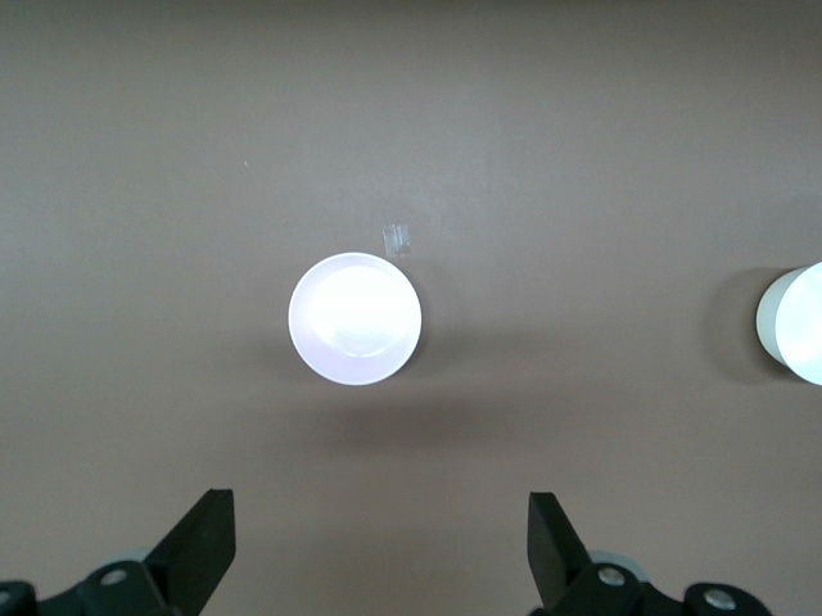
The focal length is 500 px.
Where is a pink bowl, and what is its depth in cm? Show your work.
Location: (353, 318)
Edges: (355, 253), (355, 385)
Span in the image = 385 - 253 = 132 px
Real span ~ 12.2 cm
Depth = focal length * real span / span in the image = 500 * 12.2 / 132 = 46.2 cm
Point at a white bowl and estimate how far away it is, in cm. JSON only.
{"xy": [799, 324], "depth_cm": 48.2}
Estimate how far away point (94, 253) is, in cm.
48.4
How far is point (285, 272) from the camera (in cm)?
48.7
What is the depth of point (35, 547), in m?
0.51
